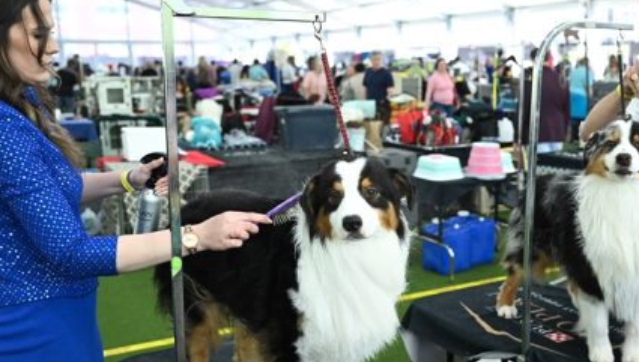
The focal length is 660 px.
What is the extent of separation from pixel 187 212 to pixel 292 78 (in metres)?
14.4

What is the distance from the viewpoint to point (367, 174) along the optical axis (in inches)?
65.8

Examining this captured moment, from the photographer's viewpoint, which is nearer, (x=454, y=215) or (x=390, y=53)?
(x=454, y=215)

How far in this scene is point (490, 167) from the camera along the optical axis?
592 centimetres

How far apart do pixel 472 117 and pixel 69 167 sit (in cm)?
822

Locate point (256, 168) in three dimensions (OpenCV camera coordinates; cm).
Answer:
(-60, -11, 653)

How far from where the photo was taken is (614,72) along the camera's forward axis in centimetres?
1387

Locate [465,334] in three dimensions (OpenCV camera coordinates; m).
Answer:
(0.55, 0.58, 2.44)

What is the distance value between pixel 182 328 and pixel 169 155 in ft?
1.24

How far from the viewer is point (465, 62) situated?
23787mm

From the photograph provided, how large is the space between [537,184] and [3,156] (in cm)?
192

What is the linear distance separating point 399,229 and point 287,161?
4927 millimetres

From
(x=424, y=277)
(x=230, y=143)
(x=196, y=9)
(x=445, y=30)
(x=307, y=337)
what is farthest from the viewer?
(x=445, y=30)

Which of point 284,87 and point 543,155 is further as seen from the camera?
point 284,87

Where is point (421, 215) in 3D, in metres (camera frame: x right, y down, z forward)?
(1.05, 0.35, 6.63)

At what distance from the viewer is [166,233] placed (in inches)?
60.0

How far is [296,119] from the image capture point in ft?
24.1

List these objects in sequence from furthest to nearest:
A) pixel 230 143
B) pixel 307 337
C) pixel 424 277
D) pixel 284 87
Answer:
1. pixel 284 87
2. pixel 230 143
3. pixel 424 277
4. pixel 307 337

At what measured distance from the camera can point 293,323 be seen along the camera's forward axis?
5.72ft

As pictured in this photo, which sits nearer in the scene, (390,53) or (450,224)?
(450,224)

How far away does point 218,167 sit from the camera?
6311 mm

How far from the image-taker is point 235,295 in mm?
1895

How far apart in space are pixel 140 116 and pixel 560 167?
5995 mm
